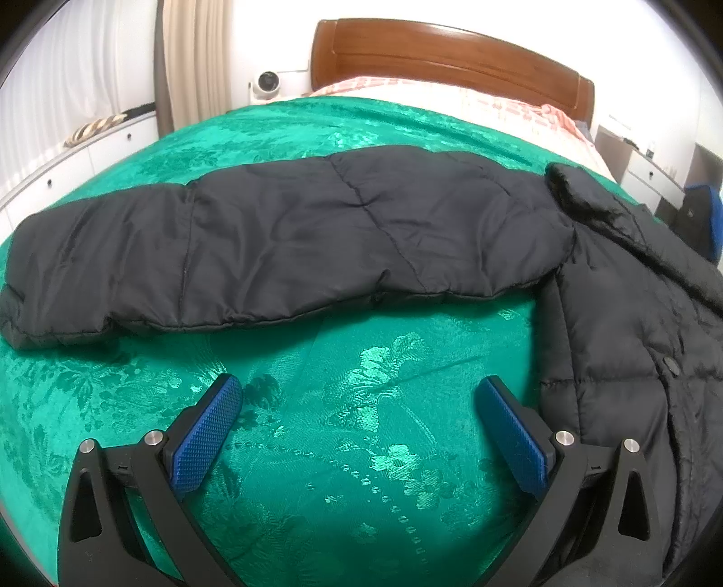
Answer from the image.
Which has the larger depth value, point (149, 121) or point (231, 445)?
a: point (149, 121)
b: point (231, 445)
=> a
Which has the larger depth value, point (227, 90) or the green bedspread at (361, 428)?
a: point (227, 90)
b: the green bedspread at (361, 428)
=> a
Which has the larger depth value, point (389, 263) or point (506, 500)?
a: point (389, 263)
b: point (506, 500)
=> a
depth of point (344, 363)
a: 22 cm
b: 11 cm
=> b
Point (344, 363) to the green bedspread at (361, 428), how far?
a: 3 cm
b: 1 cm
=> a
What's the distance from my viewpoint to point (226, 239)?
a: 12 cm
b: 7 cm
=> a
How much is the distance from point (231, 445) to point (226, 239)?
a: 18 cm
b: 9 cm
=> b
